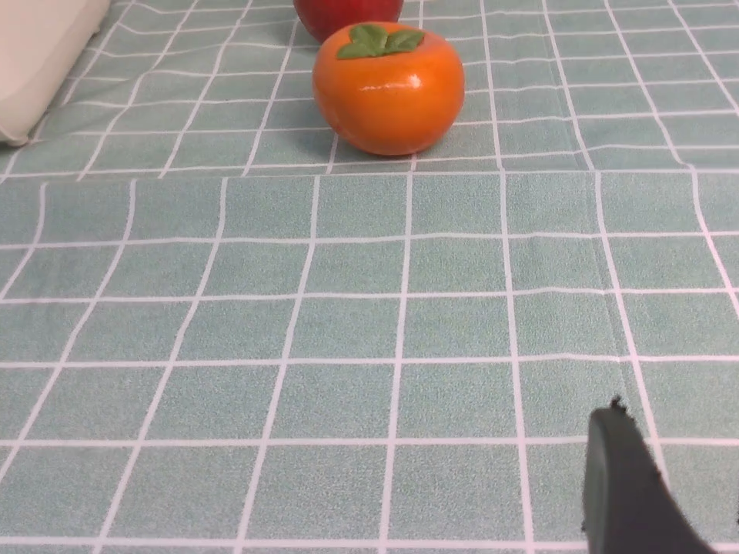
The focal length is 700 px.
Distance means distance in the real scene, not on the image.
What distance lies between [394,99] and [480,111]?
3.46 inches

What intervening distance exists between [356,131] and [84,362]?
0.182 metres

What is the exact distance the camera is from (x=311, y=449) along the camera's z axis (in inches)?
10.55

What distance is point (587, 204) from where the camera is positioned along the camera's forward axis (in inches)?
14.24

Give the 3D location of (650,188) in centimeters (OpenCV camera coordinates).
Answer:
(15.0, -4.8, 36.7)

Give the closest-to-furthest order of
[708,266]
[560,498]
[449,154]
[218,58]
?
[560,498] → [708,266] → [449,154] → [218,58]

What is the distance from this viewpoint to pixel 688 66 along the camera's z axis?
1.531 ft

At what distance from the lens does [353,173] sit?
1.289ft

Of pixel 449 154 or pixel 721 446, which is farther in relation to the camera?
pixel 449 154

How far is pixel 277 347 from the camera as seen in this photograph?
0.307 metres

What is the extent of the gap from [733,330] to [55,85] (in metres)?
0.412

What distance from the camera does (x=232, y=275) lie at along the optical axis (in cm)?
34.3

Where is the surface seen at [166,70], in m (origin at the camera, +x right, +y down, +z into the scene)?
(-0.142, -0.145, 0.501)

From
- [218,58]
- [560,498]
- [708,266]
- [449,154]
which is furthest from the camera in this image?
[218,58]

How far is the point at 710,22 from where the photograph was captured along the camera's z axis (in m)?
0.513

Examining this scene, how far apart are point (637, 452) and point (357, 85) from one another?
0.305 metres

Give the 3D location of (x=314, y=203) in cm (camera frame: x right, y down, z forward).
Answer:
(-2.9, -3.9, 37.7)

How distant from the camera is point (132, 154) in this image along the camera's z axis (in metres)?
0.425

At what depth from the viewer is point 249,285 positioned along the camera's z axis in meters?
0.336

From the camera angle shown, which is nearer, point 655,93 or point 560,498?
point 560,498

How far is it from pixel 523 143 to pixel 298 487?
24.9cm

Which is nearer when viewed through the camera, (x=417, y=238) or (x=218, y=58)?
(x=417, y=238)

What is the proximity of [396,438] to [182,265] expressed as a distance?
0.147m
